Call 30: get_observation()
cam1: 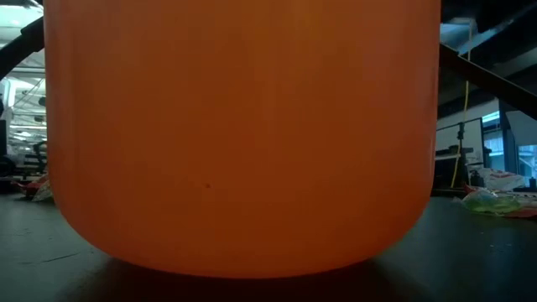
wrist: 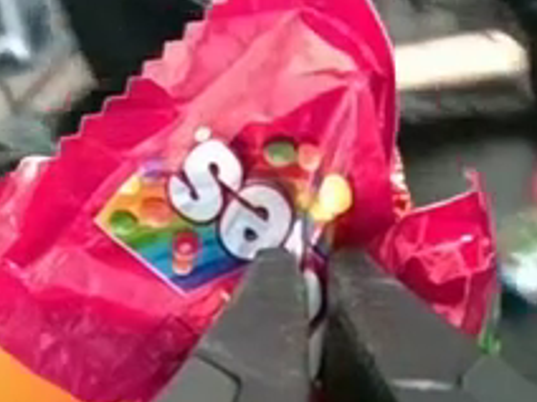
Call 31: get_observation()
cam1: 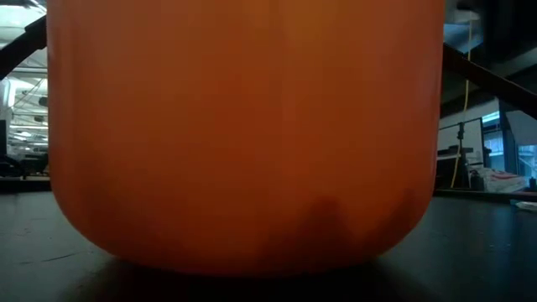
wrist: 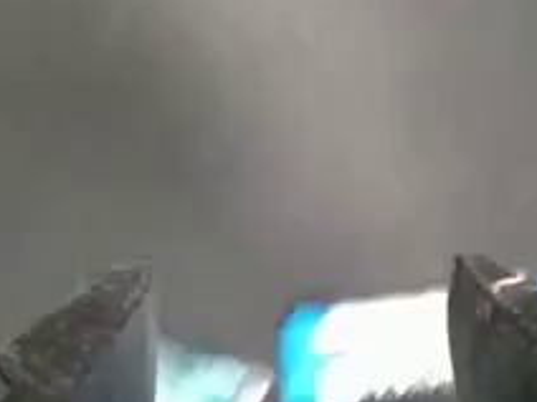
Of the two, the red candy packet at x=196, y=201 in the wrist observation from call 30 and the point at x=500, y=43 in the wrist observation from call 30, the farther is the point at x=500, y=43 in the wrist observation from call 30.
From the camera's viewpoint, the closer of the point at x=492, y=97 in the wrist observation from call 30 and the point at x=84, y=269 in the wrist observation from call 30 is the point at x=84, y=269 in the wrist observation from call 30.
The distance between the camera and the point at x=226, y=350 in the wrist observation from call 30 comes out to 7.5 cm.
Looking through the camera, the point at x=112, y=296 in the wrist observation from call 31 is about 8.8 cm away.
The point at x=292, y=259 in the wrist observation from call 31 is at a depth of 28.3 cm.
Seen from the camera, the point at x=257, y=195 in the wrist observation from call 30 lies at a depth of 11.0 cm.
